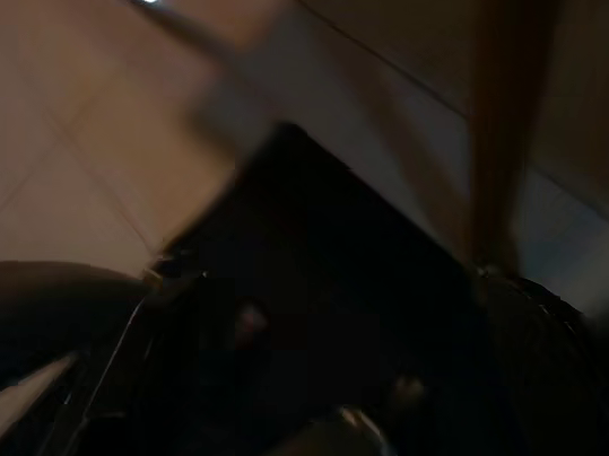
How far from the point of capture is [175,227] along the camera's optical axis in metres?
0.88

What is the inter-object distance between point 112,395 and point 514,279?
0.266ft

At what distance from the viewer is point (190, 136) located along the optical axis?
93.7 centimetres

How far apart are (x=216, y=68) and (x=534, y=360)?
98.3cm

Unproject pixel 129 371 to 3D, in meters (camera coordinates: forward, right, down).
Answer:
(0.070, -0.027, 0.022)

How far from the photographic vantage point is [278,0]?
3.169ft

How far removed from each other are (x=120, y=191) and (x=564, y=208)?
82.4 cm

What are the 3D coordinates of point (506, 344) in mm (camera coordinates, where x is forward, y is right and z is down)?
(96, 43, 25)

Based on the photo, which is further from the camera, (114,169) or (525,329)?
(114,169)

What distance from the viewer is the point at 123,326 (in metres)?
0.08

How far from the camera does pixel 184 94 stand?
97.1cm

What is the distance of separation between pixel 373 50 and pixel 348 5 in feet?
0.41

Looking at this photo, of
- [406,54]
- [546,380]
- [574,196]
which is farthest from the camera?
[406,54]

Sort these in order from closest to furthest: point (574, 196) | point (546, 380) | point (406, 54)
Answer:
point (546, 380) → point (574, 196) → point (406, 54)

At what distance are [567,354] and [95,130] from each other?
3.635 ft

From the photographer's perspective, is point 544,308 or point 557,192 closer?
point 544,308

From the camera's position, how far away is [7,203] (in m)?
1.04

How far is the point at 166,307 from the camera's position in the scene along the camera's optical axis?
0.278 ft

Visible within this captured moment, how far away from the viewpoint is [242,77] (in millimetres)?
939

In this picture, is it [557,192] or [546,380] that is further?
[557,192]

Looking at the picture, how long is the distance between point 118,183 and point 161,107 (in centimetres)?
18.8

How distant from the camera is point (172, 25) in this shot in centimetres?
104.1

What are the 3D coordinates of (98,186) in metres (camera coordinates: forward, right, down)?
(0.973, -0.442, -0.090)
